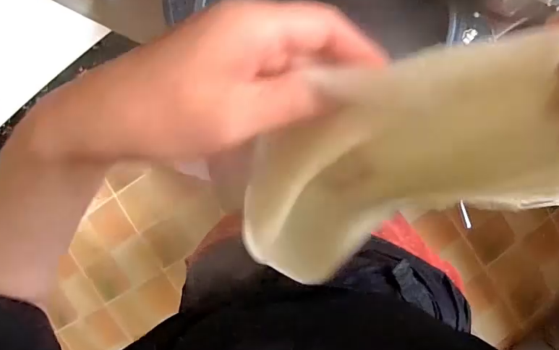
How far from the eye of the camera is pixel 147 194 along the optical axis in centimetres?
133.4

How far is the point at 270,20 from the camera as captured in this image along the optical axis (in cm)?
18.2

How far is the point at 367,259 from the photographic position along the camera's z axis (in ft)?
1.507

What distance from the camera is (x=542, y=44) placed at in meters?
0.153

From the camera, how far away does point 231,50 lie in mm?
177

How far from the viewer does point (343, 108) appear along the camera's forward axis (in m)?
0.200

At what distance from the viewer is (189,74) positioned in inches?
6.74

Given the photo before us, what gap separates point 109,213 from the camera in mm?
1403

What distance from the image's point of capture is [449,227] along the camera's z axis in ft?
4.306
